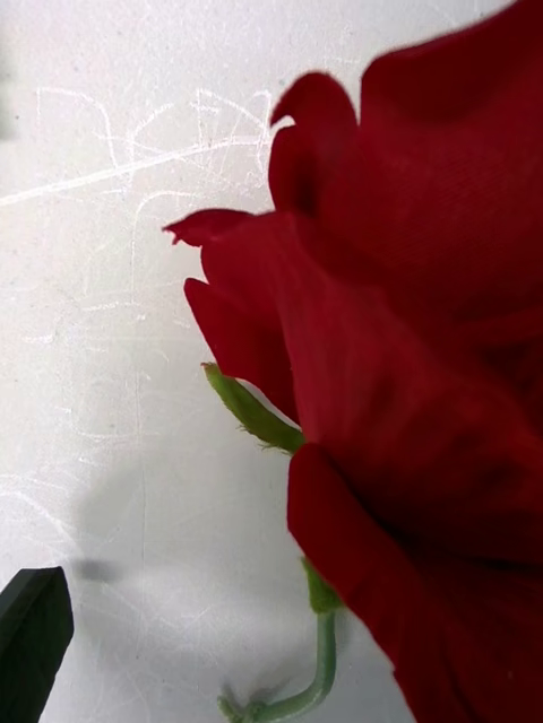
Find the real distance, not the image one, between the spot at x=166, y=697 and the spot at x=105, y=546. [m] About 0.046 m apart.
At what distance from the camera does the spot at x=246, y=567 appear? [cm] The depth is 11.0 cm.
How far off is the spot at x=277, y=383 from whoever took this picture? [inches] The depth is 3.9 in.
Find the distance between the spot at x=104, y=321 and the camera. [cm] It's 10.4 cm away.
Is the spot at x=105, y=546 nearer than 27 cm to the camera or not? yep
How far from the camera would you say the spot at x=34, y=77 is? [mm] It's 97 mm away.
